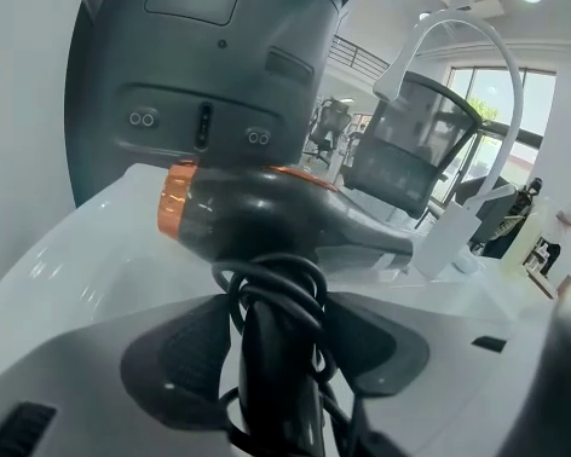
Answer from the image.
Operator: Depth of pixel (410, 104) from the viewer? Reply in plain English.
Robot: The depth of pixel (410, 104) is 57.7 centimeters.
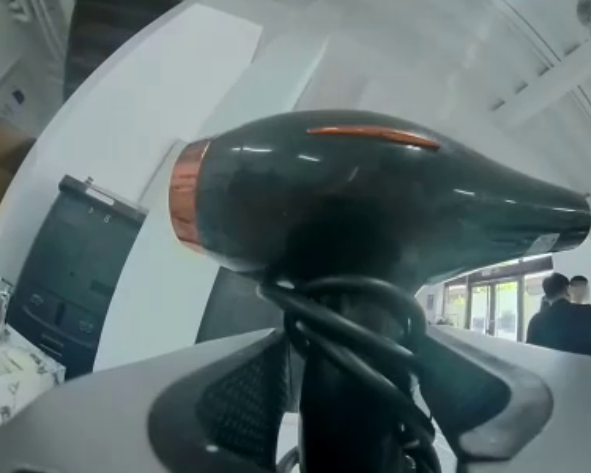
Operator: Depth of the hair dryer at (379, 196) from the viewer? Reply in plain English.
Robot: The depth of the hair dryer at (379, 196) is 8.3 centimeters.
